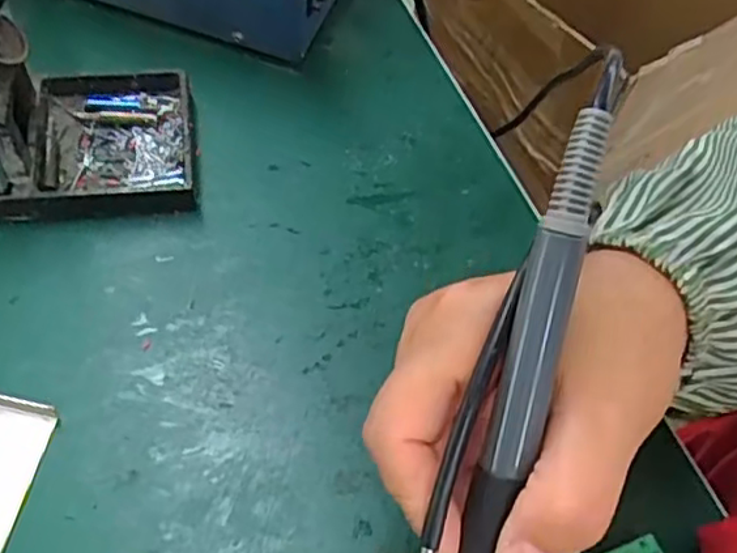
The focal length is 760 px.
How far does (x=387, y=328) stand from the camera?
1.090 ft

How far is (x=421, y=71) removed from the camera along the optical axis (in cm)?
41.9

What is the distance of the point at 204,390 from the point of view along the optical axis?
1.019ft

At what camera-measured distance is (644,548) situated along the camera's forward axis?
10.97 inches

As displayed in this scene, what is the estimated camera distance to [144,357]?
31.5 cm

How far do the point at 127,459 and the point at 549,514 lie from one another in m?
0.174

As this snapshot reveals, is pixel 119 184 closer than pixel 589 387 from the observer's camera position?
No

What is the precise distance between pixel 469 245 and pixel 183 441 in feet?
0.521

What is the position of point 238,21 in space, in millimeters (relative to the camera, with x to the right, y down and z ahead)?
(-68, -133, 398)

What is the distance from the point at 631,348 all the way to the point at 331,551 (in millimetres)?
139

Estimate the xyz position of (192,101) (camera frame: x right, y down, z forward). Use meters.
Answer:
(-0.090, -0.089, 0.388)

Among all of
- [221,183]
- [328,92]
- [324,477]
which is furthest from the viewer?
[328,92]

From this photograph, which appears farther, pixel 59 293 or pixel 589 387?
pixel 59 293

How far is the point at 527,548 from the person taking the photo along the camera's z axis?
0.632 feet

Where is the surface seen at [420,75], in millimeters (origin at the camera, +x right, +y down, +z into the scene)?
(27, -108, 415)

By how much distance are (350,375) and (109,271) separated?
0.119 metres

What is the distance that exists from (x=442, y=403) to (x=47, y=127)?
0.261 metres

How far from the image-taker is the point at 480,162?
0.386 meters

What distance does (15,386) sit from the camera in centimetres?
30.4

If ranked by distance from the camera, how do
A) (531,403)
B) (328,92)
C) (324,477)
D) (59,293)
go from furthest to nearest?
(328,92) > (59,293) > (324,477) > (531,403)

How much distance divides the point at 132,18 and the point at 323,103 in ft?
0.402

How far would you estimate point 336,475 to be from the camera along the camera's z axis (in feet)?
0.973
